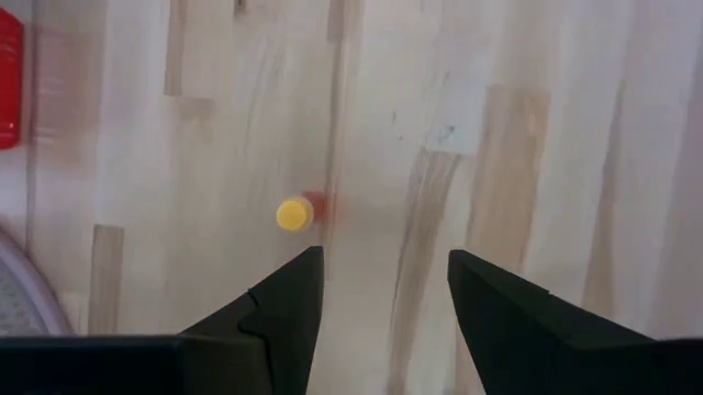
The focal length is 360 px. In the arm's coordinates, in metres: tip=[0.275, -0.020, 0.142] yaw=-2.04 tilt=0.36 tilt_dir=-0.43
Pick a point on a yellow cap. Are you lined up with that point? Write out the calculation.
Yellow cap: pixel (293, 214)
Going straight down, the gripper lands at: (373, 231)
Error right in the image ≈ -0.043 m
Error up in the image ≈ 0.013 m
Image right, in the arm's axes = (cos(yaw), sin(yaw)) = (cos(-2.04), sin(-2.04)) = (-0.452, -0.892)
Image up, in the arm's axes = (-sin(yaw), cos(yaw)) = (0.892, -0.452)
Move = error right · image right + error up · image up = -0.043 · (-0.452, -0.892) + 0.013 · (0.892, -0.452) = (0.031, 0.032) m
Target = tip + move = (0.275, -0.020) + (0.031, 0.032) = (0.306, 0.012) m
Distance to move = √(0.031² + 0.032²) = 0.045 m
Lined up (within 0.02 m)? 0.045 ≥ 0.02, so no
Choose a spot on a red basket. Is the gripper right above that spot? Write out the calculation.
Red basket: pixel (11, 113)
Going straight down, the gripper lands at: (373, 231)
Error right in the image ≈ -0.244 m
Error up in the image ≈ 0.080 m
Image right, in the arm's axes = (cos(yaw), sin(yaw)) = (cos(-2.04), sin(-2.04)) = (-0.452, -0.892)
Image up, in the arm's axes = (-sin(yaw), cos(yaw)) = (0.892, -0.452)
Move = error right · image right + error up · image up = -0.244 · (-0.452, -0.892) + 0.080 · (0.892, -0.452) = (0.182, 0.181) m
Target = tip + move = (0.275, -0.020) + (0.182, 0.181) = (0.457, 0.161) m
Distance to move = √(0.182² + 0.181²) = 0.257 m
Lined up (within 0.02 m)? 0.257 ≥ 0.02, so no
